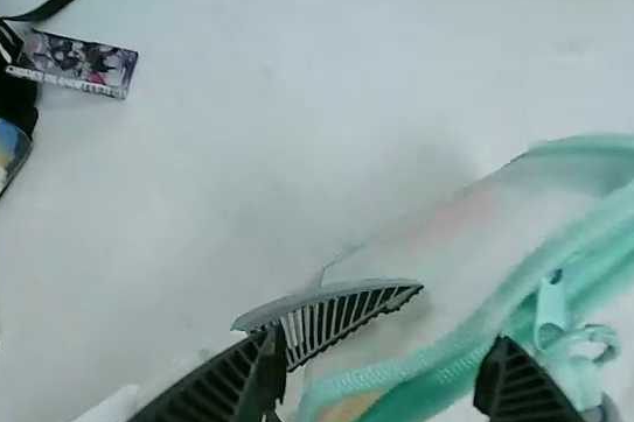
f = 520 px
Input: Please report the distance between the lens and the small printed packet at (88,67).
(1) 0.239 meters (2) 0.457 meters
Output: (2) 0.457 meters
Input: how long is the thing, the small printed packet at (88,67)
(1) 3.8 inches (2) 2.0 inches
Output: (1) 3.8 inches
